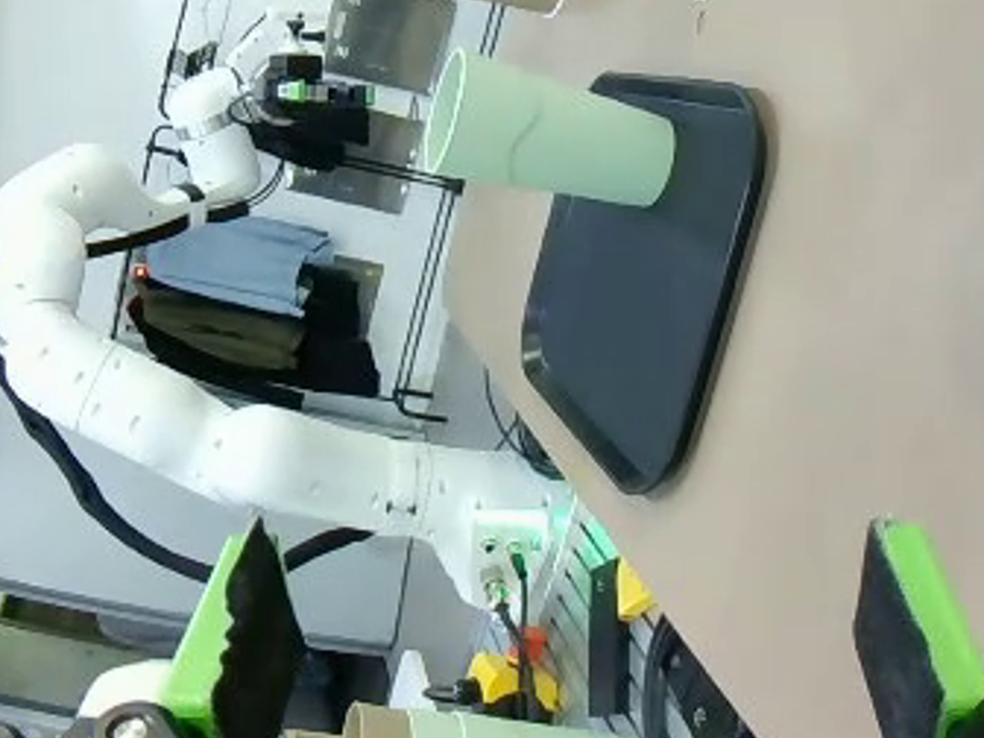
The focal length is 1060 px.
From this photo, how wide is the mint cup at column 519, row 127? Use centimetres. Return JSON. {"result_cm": 6.9}
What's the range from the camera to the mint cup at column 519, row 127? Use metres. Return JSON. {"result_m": 0.673}
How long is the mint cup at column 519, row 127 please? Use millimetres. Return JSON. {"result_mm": 166}
